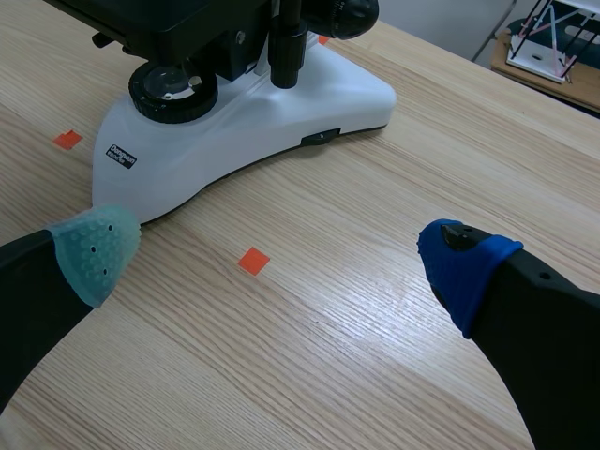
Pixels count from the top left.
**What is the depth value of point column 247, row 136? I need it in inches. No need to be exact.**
12 in

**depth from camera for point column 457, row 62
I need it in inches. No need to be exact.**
19 in

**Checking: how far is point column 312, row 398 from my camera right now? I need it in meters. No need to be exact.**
0.26 m

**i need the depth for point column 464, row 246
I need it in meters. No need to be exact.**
0.09 m

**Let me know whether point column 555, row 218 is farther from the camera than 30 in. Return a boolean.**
false

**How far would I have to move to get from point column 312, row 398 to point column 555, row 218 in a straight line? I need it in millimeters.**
294 mm

